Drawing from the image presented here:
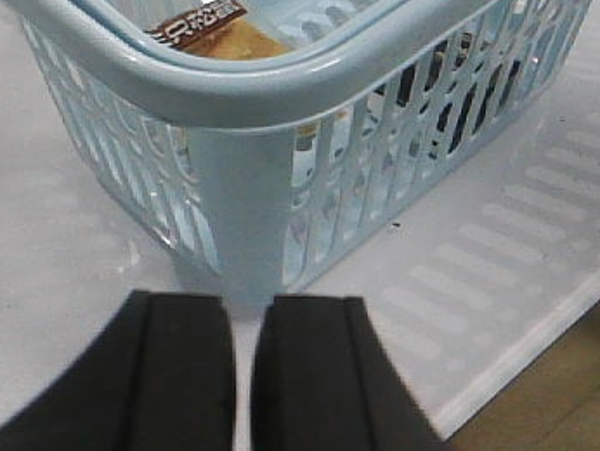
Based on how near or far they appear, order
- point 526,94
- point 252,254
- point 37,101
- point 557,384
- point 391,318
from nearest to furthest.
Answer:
point 252,254
point 391,318
point 526,94
point 37,101
point 557,384

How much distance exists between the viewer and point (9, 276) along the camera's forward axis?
0.436 metres

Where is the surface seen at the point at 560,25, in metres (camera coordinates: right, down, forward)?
(0.135, -0.104, 0.446)

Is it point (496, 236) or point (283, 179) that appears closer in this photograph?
point (283, 179)

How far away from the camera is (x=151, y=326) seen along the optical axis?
0.105 meters

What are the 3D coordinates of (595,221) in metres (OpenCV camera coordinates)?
(0.154, -0.003, 0.458)

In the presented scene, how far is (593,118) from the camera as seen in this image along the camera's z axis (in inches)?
19.80

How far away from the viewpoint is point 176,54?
0.266 meters

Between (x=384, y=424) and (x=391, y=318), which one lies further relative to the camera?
(x=391, y=318)

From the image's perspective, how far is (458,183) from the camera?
1.549ft

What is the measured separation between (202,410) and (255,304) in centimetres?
32.3

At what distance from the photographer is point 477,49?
375mm

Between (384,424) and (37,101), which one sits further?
(37,101)

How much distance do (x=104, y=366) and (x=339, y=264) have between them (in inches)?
13.66

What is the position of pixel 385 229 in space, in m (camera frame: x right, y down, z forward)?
(0.045, 0.002, 0.452)

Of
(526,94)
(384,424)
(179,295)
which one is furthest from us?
(526,94)

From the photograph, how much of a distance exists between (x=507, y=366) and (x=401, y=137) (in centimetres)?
11.8

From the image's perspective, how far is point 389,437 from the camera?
0.282 feet

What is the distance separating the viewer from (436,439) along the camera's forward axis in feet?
0.285

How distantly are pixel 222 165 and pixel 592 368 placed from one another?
1.005 m

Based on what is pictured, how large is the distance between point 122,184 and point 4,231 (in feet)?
0.251

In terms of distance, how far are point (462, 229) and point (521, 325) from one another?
0.196ft

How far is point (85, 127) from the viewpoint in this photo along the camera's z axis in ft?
1.361
